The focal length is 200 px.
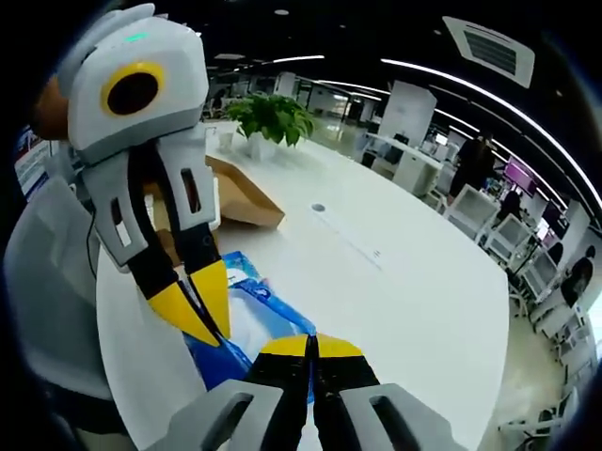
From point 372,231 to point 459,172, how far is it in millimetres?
2350

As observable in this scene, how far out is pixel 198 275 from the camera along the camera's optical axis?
9.2 cm

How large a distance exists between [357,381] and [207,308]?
0.08 m

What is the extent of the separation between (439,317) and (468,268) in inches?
12.56

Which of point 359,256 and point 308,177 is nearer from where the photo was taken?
point 359,256

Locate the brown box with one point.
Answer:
[240,197]

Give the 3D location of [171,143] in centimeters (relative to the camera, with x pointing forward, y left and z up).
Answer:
(8.0, 7.6, 5.4)

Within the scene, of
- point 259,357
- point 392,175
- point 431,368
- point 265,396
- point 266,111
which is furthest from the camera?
point 392,175

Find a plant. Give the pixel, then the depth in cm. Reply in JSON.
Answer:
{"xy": [268, 117], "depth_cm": 64.6}

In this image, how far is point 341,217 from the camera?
55.3cm

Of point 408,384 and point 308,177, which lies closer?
point 408,384

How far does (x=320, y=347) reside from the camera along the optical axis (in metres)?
0.09

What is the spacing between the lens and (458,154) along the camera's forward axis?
186.6 cm

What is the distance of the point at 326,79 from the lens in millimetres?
4863

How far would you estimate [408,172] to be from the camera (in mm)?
2704

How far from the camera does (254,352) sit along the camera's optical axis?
10.6cm

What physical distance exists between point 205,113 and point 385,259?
232.22 inches

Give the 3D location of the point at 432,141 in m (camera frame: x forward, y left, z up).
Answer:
(4.335, -3.431, 2.827)

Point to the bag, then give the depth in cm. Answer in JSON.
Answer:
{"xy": [249, 319], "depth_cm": 12.6}

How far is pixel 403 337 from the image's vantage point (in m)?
0.30
